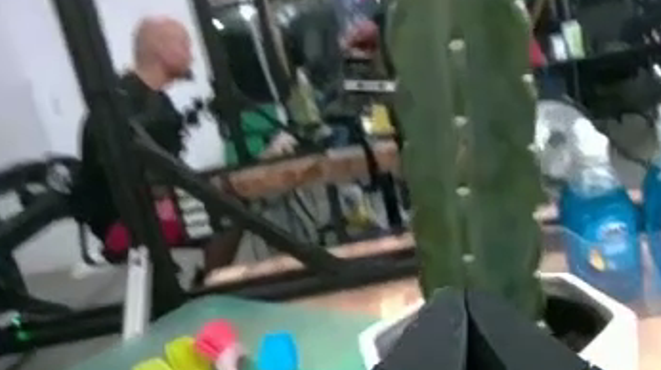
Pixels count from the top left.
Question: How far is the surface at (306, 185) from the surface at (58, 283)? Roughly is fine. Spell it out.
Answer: two hundred seventy-five centimetres

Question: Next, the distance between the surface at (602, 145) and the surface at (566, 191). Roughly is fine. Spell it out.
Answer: six centimetres

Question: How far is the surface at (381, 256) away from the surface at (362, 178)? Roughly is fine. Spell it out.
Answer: ninety-nine centimetres

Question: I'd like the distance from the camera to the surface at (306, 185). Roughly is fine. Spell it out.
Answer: one hundred eighty-six centimetres

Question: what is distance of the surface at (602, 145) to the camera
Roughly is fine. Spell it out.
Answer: fifty-five centimetres

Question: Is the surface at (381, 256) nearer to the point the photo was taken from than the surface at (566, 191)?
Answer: no

